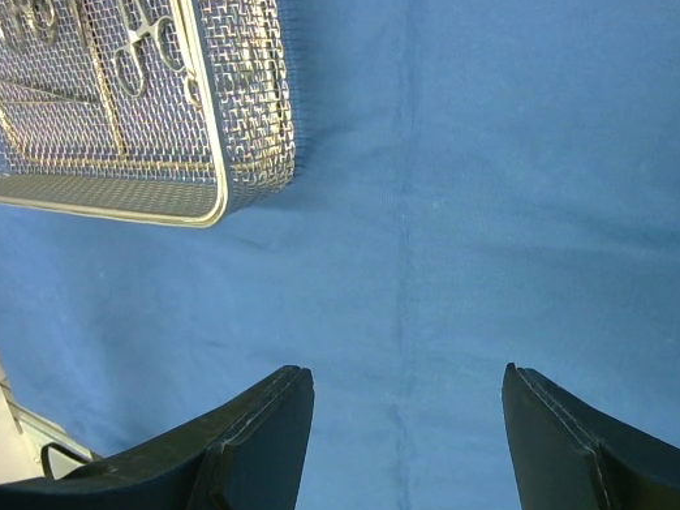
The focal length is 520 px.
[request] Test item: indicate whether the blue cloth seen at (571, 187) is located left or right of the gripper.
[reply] Going by the photo, right.
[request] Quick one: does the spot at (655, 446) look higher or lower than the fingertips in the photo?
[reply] In the photo, the spot at (655, 446) appears lower than the fingertips.
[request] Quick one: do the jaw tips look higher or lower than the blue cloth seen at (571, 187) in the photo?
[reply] The jaw tips are lower in the photo.
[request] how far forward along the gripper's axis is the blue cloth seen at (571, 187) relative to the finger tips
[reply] About 10.5 cm, forward only.
